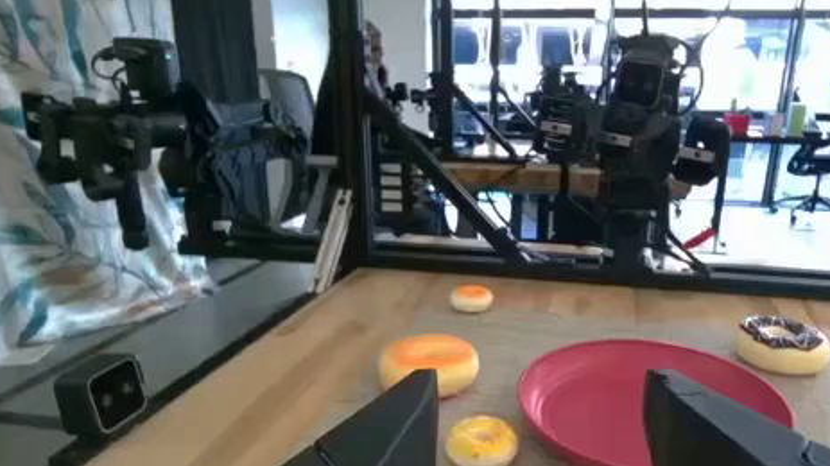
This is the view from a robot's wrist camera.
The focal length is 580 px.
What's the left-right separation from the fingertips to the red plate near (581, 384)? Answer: 6.2 cm right.
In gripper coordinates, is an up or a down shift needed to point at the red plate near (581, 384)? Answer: Down.
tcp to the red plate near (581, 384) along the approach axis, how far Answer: Roughly 34.4 cm.
